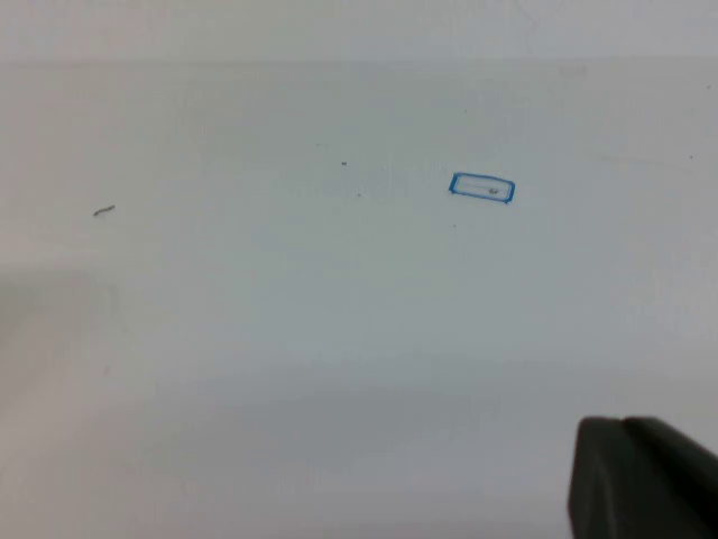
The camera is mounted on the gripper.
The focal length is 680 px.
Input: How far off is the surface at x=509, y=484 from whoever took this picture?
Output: Approx. 26 centimeters.
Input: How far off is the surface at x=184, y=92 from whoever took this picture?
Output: Approx. 48 centimeters.
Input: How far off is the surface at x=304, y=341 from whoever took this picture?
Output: Approx. 32 centimeters.
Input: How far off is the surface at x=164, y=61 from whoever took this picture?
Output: Approx. 51 centimeters.
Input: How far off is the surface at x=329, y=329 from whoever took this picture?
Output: Approx. 32 centimeters.
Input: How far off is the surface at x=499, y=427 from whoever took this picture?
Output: Approx. 28 centimeters.
